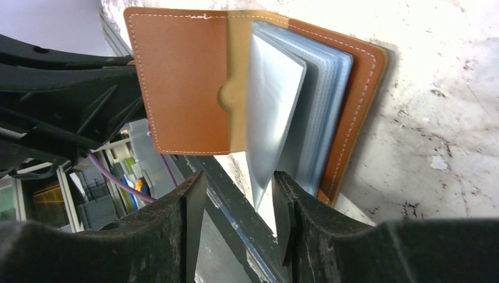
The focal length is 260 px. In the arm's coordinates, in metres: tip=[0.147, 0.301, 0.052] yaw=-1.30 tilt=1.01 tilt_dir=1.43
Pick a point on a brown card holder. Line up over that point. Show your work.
Brown card holder: pixel (189, 42)
Spot straight below the gripper: (261, 165)
Offset right in the image ≈ -0.049 m
Offset up in the image ≈ 0.067 m
Image right, in the arm's axes = (cos(yaw), sin(yaw)) = (cos(-1.30), sin(-1.30)) = (0.267, -0.964)
Image up, in the arm's axes = (-sin(yaw), cos(yaw)) = (0.964, 0.267)
Move = offset right · image right + offset up · image up = -0.049 · (0.267, -0.964) + 0.067 · (0.964, 0.267) = (0.052, 0.065) m
Goal = tip + move = (0.147, 0.301) + (0.052, 0.065) = (0.199, 0.366) m
Distance to move = √(0.052² + 0.065²) = 0.083 m
Lined up already (within 0.02 m)? 0.083 ≥ 0.02, so no
